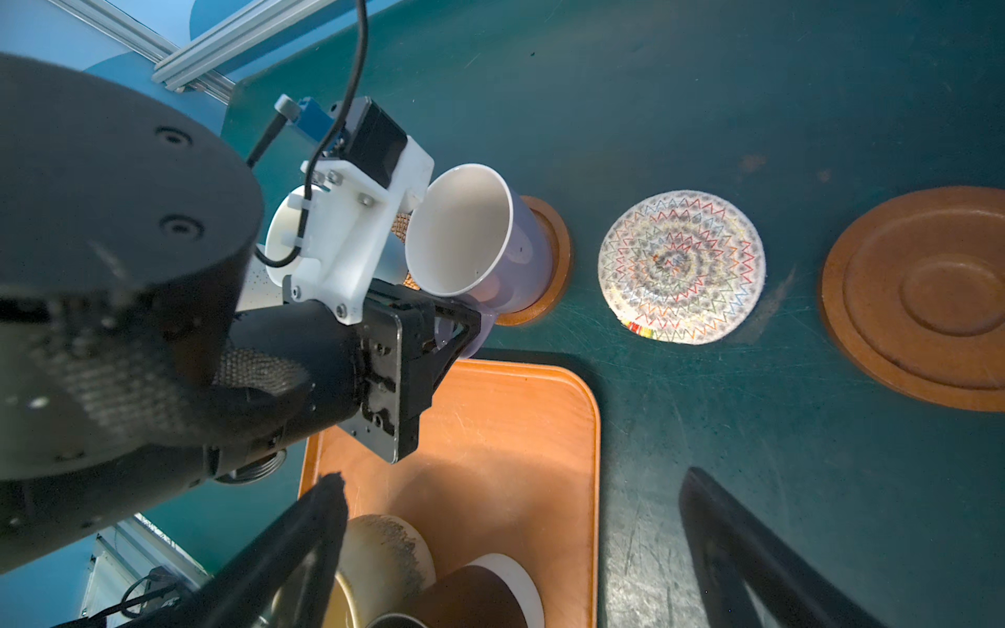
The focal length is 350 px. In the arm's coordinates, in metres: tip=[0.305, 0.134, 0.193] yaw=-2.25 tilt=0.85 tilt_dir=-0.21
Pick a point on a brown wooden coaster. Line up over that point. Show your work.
Brown wooden coaster: at (560, 258)
Going straight down, the gripper lands at: (619, 429)
Error right in the image ≈ -0.034 m
Error up in the image ≈ 0.122 m
Image right, in the arm's axes = (cos(yaw), sin(yaw)) = (cos(-2.25), sin(-2.25)) = (-0.628, -0.778)
Image up, in the arm's axes = (-sin(yaw), cos(yaw)) = (0.778, -0.628)
Move = error right × image right + error up × image up = -0.034 × (-0.628, -0.778) + 0.122 × (0.778, -0.628) = (0.116, -0.050) m
Target = tip + move = (0.305, 0.134) + (0.116, -0.050) = (0.421, 0.084) m
Distance to move = √(0.116² + (-0.050)²) = 0.126 m
Lined up to begin with (within 0.02 m)? 0.126 ≥ 0.02, so no
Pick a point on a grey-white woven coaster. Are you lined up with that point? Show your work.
Grey-white woven coaster: at (682, 266)
Going straight down, the gripper lands at: (619, 429)
Error right in the image ≈ 0.052 m
Error up in the image ≈ 0.104 m
Image right, in the arm's axes = (cos(yaw), sin(yaw)) = (cos(-2.25), sin(-2.25)) = (-0.628, -0.778)
Image up, in the arm's axes = (-sin(yaw), cos(yaw)) = (0.778, -0.628)
Move = error right × image right + error up × image up = 0.052 × (-0.628, -0.778) + 0.104 × (0.778, -0.628) = (0.048, -0.106) m
Target = tip + move = (0.305, 0.134) + (0.048, -0.106) = (0.353, 0.028) m
Distance to move = √(0.048² + (-0.106)²) = 0.116 m
Lined up (within 0.02 m)? 0.116 ≥ 0.02, so no
